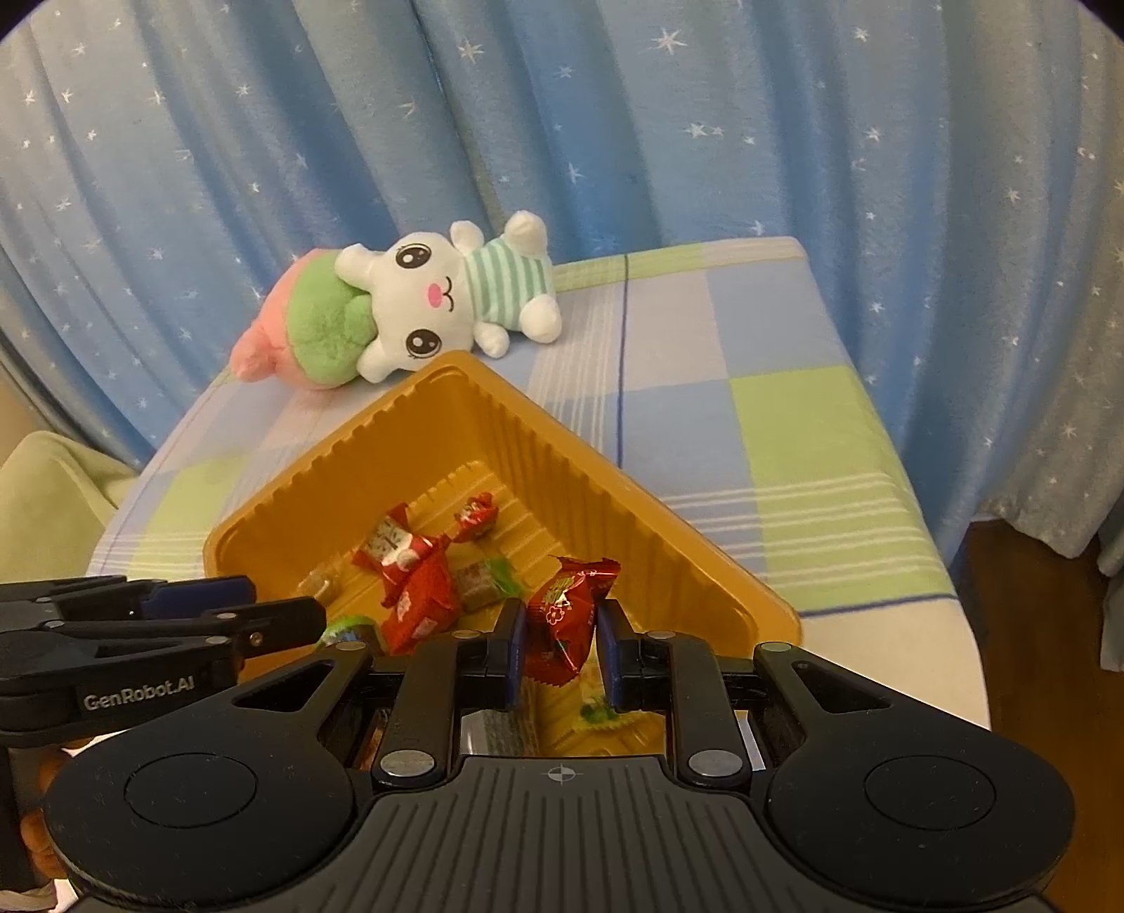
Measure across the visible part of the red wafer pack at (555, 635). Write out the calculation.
Physical size ≈ 3.5 cm
Edge pixels: (539, 681), (583, 562)
Size in the image = √((583 − 539)² + (681 − 562)²) = 127 px
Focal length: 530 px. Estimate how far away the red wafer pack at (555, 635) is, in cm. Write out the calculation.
Depth = focal length × physical size ÷ size in the image = 530 × 3.5 ÷ 127 = 14.6 cm
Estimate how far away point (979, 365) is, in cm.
52.6
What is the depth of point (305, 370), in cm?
43.1
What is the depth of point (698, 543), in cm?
18.3
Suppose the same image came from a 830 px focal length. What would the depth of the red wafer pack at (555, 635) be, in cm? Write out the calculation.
Depth = focal length × physical size ÷ size in the image = 830 × 3.5 ÷ 127 = 22.9 cm
